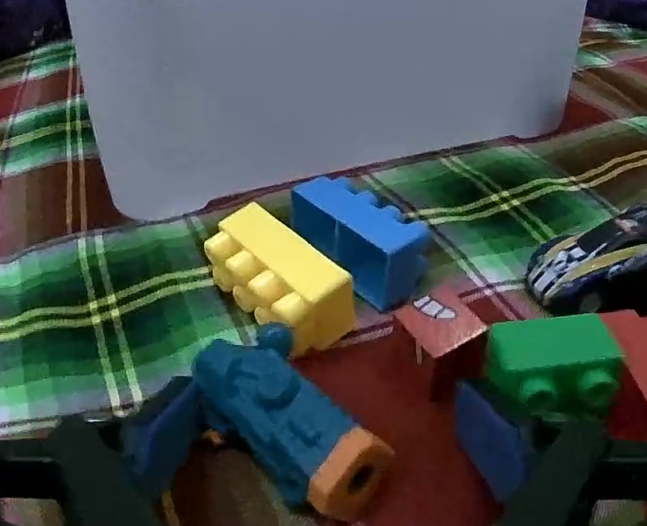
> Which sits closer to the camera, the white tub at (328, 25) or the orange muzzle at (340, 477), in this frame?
the orange muzzle
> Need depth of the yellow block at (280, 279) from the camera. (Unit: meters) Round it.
0.17 meters
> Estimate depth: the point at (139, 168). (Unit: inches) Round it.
9 inches
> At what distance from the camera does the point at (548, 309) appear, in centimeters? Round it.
19 centimeters
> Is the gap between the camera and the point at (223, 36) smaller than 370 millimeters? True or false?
true
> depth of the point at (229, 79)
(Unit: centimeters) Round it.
21 centimeters
